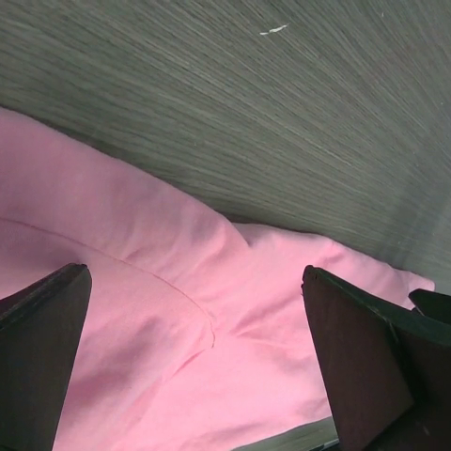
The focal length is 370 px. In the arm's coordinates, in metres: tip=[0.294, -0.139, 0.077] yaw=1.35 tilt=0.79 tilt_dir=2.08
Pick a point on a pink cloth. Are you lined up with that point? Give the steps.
Pink cloth: at (195, 359)
Spot straight below the gripper: (139, 236)
Gap right in the image ≈ 0.040 m
Gap up in the image ≈ -0.106 m
Image right, in the arm's axes = (cos(yaw), sin(yaw)) = (cos(1.35), sin(1.35)) = (0.219, 0.976)
Image up, in the arm's axes = (-sin(yaw), cos(yaw)) = (-0.976, 0.219)
Move = gap right * image right + gap up * image up = 0.040 * (0.219, 0.976) + (-0.106) * (-0.976, 0.219) = (0.112, 0.016) m
Goal = tip + move = (0.294, -0.139) + (0.112, 0.016) = (0.406, -0.123) m
Length of the move = sqrt(0.112^2 + 0.016^2) = 0.113 m
Lined up (within 0.02 m)? 0.113 >= 0.02, so no
